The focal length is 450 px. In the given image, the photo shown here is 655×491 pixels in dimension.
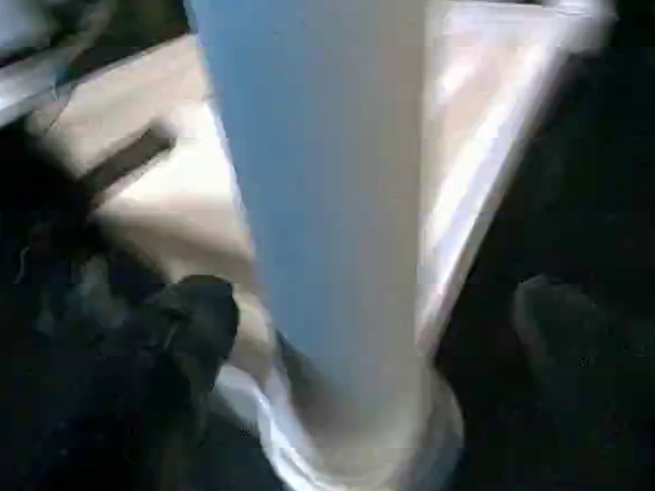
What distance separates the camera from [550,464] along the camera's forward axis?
171 mm

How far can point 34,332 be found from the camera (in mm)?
259

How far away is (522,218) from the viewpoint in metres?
0.300

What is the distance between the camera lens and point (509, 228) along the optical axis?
0.293 meters

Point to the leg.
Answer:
[318,202]

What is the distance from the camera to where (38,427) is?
20.9 centimetres

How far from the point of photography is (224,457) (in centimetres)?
18.3

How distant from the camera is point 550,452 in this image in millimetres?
174
